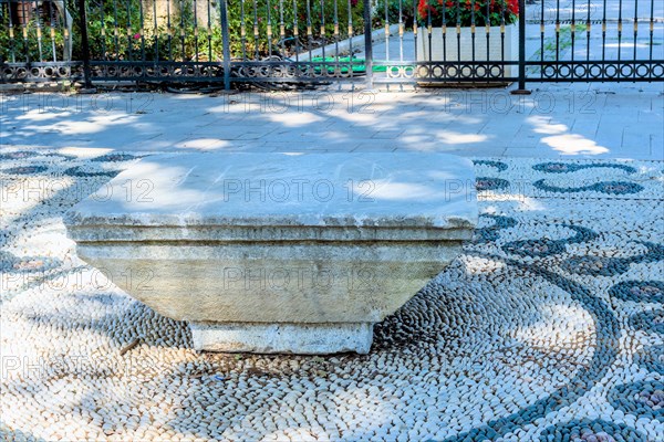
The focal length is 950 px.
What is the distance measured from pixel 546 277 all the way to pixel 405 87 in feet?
20.2

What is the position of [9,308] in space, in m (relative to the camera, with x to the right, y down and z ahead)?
(-1.38, 0.38, 4.08)

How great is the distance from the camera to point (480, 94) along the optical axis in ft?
31.6

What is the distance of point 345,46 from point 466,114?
545 cm

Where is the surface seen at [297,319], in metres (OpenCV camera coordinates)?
(-0.13, 0.36, 3.43)

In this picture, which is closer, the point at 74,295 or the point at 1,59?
the point at 74,295

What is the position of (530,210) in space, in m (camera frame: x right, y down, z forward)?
(1.11, -0.06, 5.33)

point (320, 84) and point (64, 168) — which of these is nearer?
point (64, 168)

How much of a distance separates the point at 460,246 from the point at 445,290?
982 millimetres

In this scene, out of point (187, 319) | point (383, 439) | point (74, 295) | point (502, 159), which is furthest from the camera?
point (502, 159)

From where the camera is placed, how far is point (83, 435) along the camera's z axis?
9.84 ft

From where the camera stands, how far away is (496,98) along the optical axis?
9.32 m

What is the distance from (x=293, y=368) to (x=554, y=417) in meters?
0.95

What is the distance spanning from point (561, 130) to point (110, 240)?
203 inches

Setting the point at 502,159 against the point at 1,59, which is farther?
the point at 1,59

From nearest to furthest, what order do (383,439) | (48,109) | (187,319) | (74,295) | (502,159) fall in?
(383,439), (187,319), (74,295), (502,159), (48,109)

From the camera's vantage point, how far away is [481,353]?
3.47 m

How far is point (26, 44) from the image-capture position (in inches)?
419

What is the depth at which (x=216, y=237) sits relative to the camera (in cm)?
320

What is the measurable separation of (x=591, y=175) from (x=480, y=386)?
320 cm

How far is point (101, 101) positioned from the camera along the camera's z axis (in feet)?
33.4

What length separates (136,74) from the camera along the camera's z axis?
10539mm

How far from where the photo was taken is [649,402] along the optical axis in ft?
9.91
